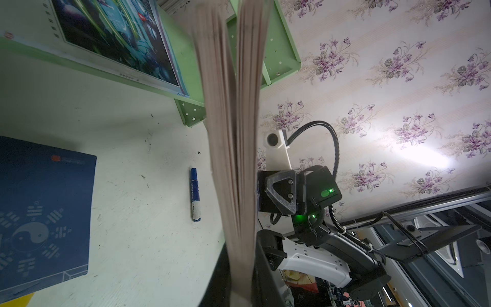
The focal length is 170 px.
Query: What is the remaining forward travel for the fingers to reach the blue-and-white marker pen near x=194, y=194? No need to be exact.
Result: Counting only the direction the gripper points, the blue-and-white marker pen near x=194, y=194 is ahead of the jaw tips by 0.28 meters.
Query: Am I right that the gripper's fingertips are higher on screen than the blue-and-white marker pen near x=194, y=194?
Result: No.
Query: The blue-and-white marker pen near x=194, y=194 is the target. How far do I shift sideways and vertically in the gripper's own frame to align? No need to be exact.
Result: To line the gripper up with the blue-and-white marker pen near x=194, y=194 in its own frame, it should move 0.11 meters to the left and 0.19 meters down.
